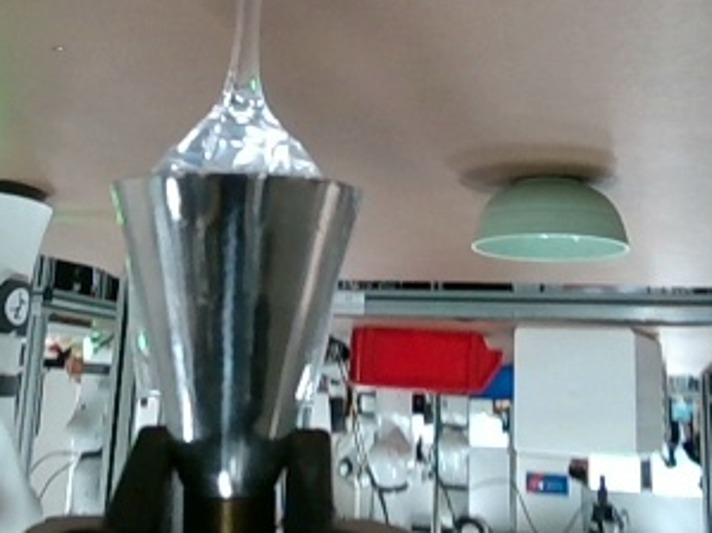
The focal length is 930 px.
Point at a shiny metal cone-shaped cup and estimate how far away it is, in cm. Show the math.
Position in the image: (236, 253)
Edge pixels: (236, 174), (236, 496)
Apparent size = 496 - 174 = 322 px
True size ≈ 4.8 cm
Depth = focal length * true size / apparent size = 930 * 4.8 / 322 = 13.9 cm
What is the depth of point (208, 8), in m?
0.478
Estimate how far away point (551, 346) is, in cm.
213.7
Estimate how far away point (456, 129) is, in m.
0.666
